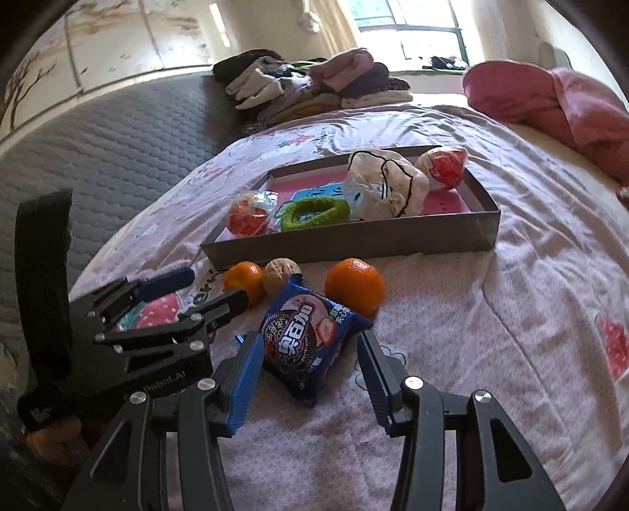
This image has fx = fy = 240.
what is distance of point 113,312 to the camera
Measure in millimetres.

131 mm.

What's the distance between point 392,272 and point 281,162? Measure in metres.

0.424 m.

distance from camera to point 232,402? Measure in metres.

0.070 m.

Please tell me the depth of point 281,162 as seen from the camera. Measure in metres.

0.498 m.

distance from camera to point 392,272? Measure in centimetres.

18.2 cm.

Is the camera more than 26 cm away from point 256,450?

No.

